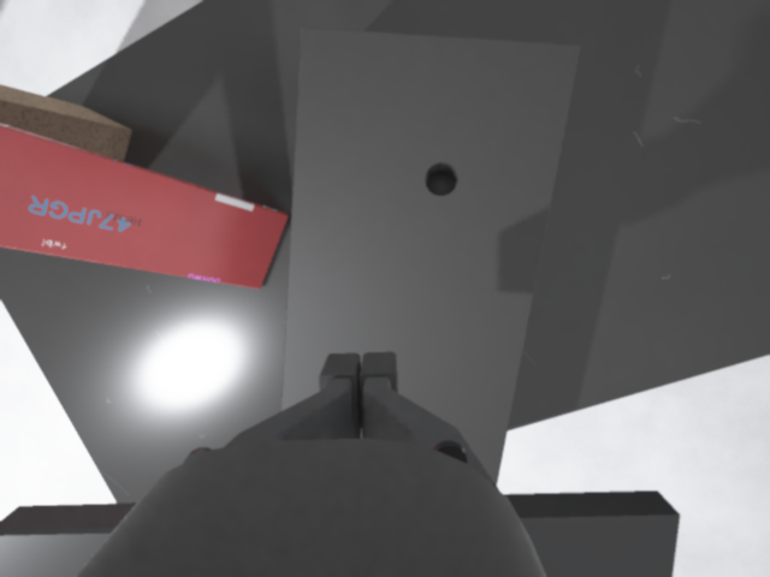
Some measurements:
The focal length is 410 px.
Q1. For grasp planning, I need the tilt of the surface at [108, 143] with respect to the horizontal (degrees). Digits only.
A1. 90

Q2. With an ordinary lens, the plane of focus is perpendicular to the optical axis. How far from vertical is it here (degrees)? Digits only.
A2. 76

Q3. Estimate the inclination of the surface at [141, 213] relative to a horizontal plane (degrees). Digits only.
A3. 46

